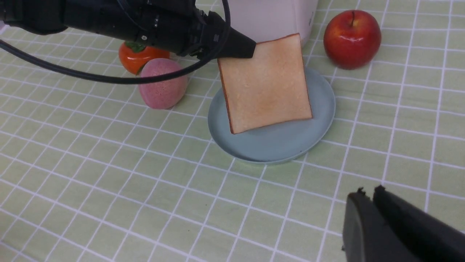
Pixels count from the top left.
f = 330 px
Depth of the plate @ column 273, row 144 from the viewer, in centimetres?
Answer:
45.8
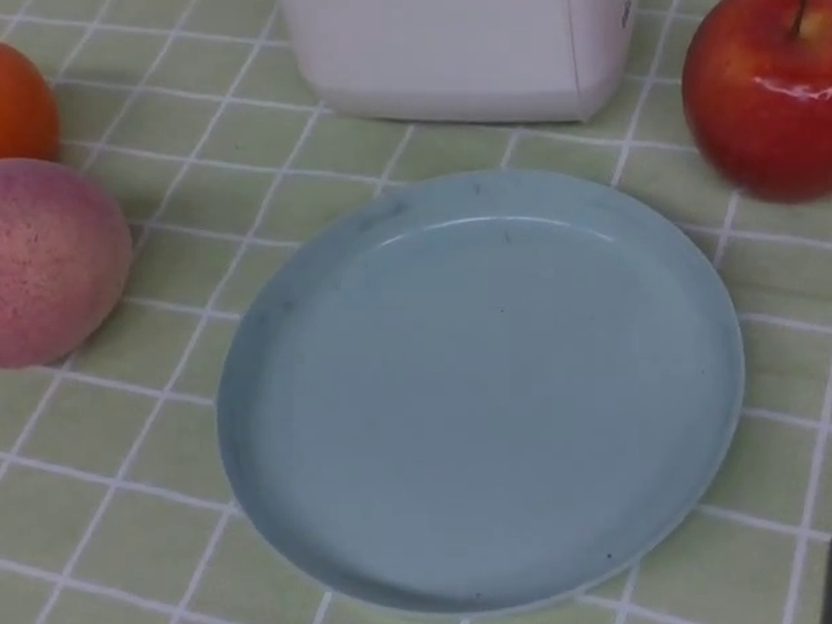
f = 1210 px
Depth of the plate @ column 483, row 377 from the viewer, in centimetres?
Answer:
44.2
